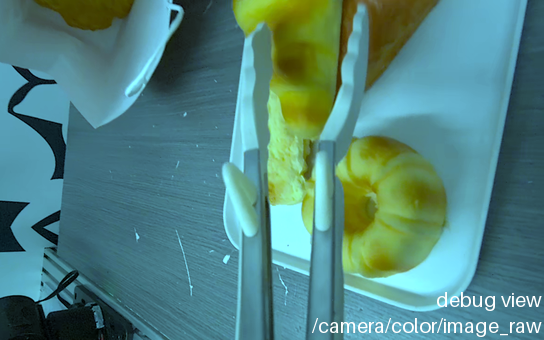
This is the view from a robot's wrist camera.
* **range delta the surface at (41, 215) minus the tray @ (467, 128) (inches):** 20
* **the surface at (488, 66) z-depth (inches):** 8
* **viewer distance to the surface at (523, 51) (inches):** 7
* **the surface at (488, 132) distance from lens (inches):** 7
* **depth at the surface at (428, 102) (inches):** 8
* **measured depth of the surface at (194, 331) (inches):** 13
